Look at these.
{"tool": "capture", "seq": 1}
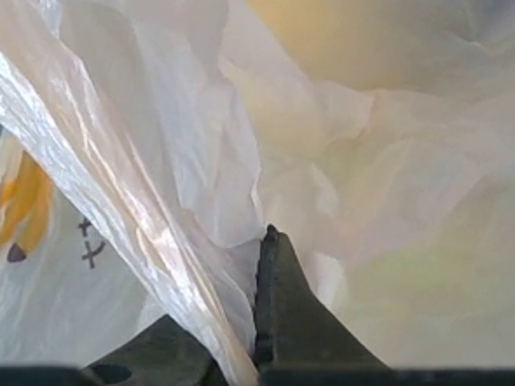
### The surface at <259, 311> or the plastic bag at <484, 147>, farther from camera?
the plastic bag at <484, 147>

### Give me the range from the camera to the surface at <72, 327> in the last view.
225 mm

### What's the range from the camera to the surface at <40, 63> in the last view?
107 mm

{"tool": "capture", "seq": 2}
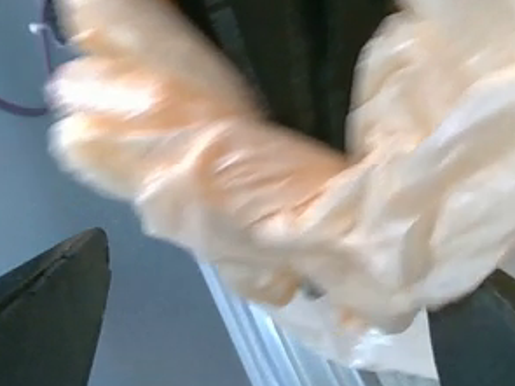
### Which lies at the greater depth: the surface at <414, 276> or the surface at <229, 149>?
the surface at <229, 149>

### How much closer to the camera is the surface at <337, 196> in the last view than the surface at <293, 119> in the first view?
102 mm

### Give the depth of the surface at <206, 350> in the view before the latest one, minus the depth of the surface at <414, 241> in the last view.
-20 mm

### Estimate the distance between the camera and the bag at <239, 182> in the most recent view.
128 mm

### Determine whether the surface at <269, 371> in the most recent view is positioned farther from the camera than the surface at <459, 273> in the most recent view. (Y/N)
Y

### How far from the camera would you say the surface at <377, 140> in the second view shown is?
119 mm

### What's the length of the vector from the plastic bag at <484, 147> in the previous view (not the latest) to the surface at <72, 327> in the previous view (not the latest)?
150 mm

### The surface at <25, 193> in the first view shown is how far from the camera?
237 mm

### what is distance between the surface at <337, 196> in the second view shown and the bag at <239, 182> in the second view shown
20 mm

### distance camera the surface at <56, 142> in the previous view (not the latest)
106 mm

